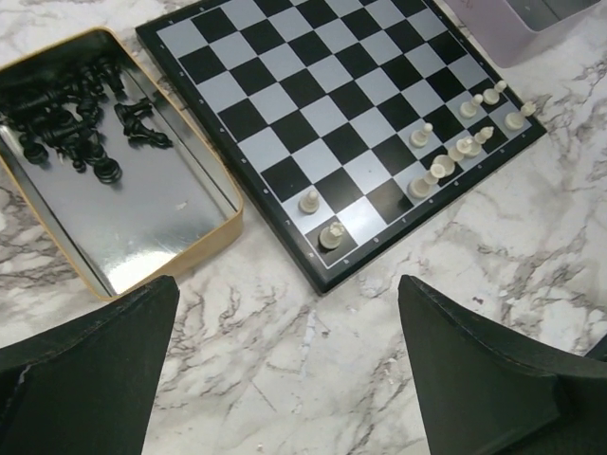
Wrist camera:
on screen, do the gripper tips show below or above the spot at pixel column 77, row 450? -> above
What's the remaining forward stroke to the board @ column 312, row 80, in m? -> 0.262 m
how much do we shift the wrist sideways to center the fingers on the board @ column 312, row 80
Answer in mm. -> 15 mm right
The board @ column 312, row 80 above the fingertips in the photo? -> yes
